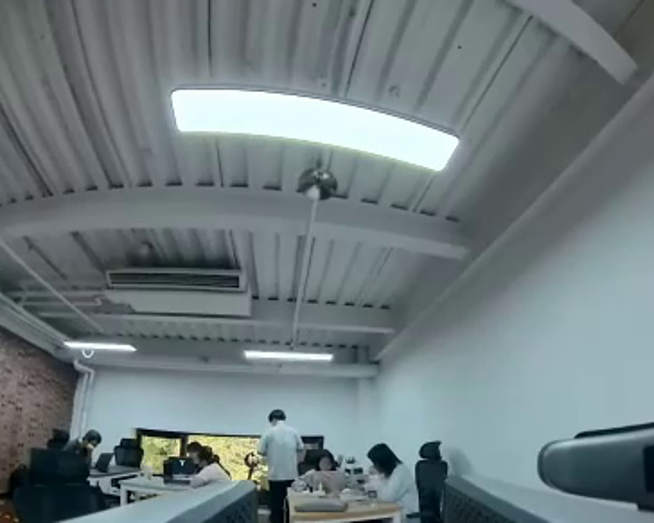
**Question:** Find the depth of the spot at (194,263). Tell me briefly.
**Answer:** Maybe 2.66 meters.

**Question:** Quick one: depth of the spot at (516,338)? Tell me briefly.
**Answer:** The depth is 1.54 meters.

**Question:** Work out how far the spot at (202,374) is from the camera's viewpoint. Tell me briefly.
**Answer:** Its depth is about 4.03 meters.

